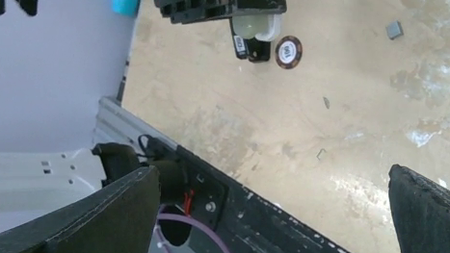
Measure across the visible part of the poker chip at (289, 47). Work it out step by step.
True size ≈ 3.9 cm
Edge pixels: (289, 36), (289, 68)
Size in pixels = 68 - 36 = 32 px
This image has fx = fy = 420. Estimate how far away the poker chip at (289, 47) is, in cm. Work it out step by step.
Depth = focal length * true size / size in pixels = 420 * 3.9 / 32 = 51.2 cm
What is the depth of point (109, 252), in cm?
10.6
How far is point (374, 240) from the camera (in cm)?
42.4
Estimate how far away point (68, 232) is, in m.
0.088
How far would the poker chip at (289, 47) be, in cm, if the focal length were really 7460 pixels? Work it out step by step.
Depth = focal length * true size / size in pixels = 7460 * 3.9 / 32 = 909.2 cm
